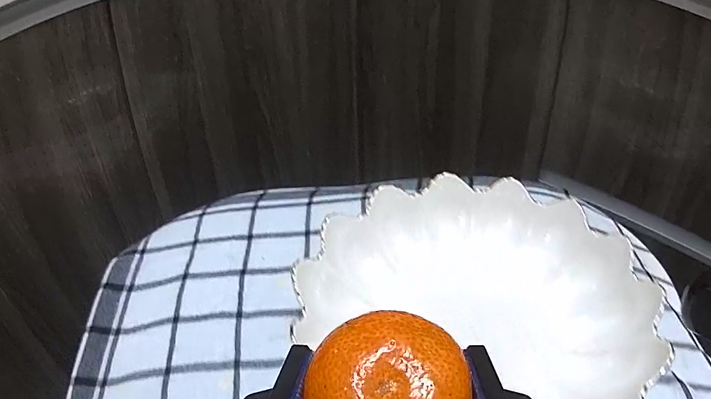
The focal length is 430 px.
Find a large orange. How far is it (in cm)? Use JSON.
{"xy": [385, 394], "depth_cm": 9.2}
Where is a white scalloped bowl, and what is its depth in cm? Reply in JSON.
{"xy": [514, 274], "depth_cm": 39.3}
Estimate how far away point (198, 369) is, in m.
0.31
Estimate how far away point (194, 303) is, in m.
0.37
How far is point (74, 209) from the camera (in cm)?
45.3
